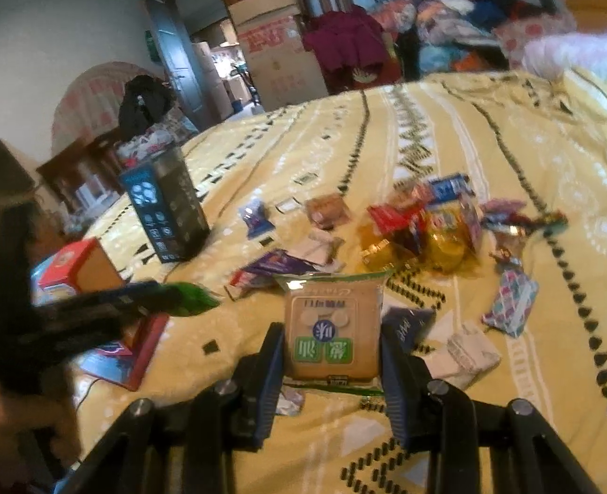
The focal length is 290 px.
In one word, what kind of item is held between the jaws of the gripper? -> Packet
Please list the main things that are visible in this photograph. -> Wrapped snacks, boxes, patterned yellow fabric, gripper, clothes
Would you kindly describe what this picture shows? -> A black gripper holds a packaged item above a patterned yellow cloth on which wrapped snacks and boxes are scattered, with a pile of fabrics in the background.
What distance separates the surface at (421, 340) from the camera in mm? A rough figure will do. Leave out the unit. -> 238
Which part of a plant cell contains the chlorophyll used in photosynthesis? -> The chloroplast
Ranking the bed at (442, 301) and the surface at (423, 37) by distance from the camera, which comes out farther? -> surface at (423, 37)
